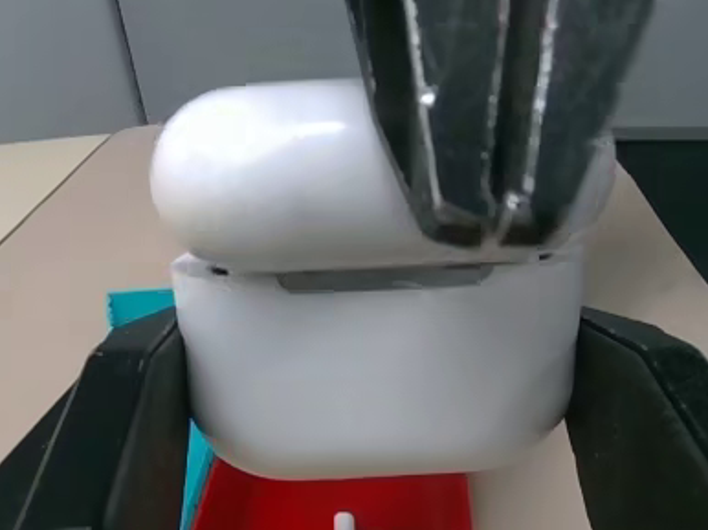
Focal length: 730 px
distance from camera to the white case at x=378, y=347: 8 centimeters
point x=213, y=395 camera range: 9 centimeters
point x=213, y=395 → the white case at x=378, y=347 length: 2 centimeters
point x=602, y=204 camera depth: 7 centimeters
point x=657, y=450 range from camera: 7 centimeters
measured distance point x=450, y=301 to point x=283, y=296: 2 centimeters
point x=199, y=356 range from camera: 8 centimeters
